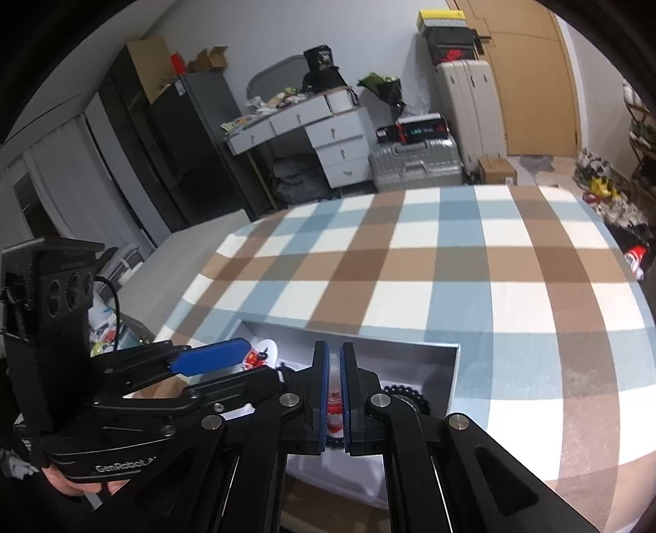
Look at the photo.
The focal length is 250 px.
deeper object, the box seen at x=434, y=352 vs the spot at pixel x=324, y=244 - The spot at pixel x=324, y=244
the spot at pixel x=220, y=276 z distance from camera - 44.8cm
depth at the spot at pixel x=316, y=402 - 7.9cm
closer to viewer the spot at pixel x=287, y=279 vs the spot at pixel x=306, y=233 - The spot at pixel x=287, y=279
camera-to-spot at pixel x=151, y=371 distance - 13.2cm
